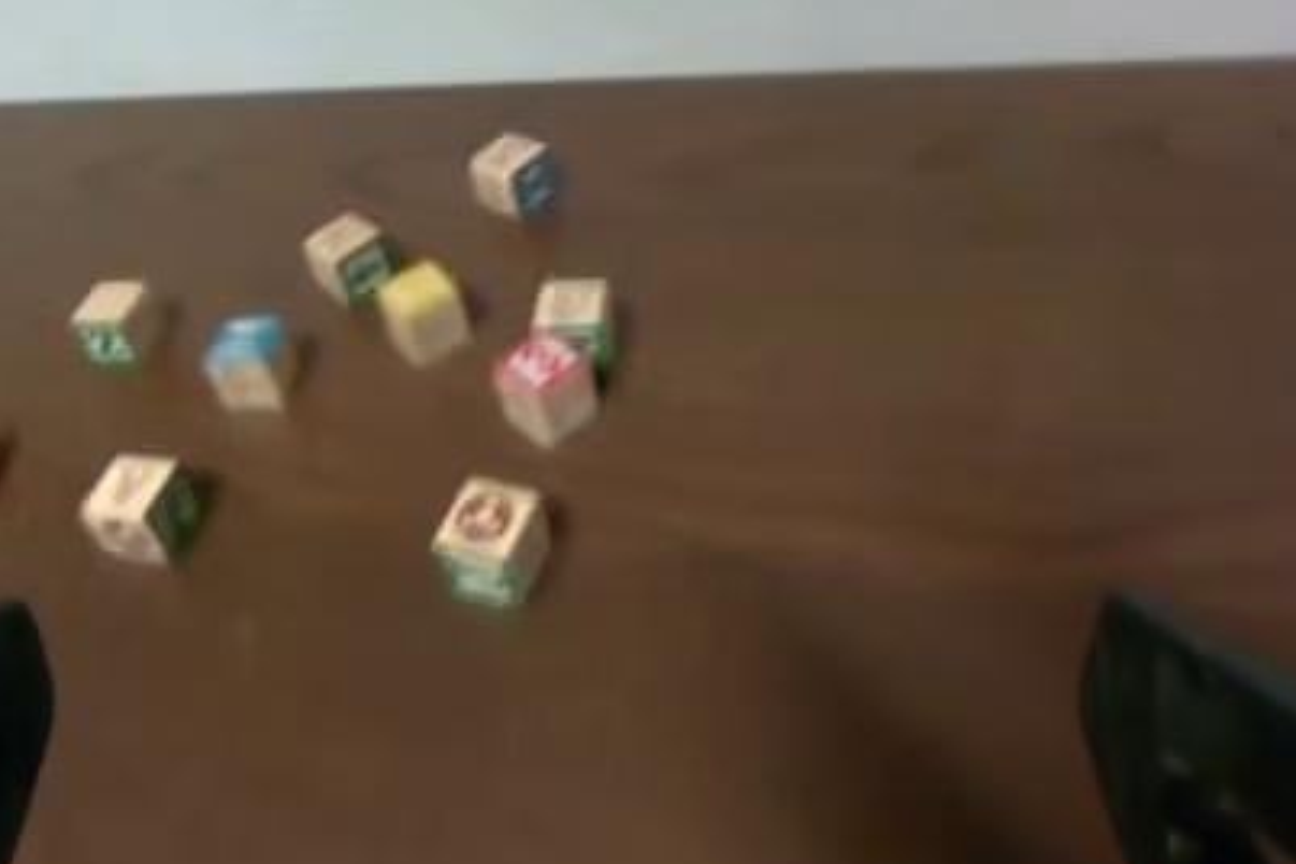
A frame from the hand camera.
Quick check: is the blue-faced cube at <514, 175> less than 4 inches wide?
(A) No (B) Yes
B
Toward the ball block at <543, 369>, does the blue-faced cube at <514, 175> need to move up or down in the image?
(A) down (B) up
A
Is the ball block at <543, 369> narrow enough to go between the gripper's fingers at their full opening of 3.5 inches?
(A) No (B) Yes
B
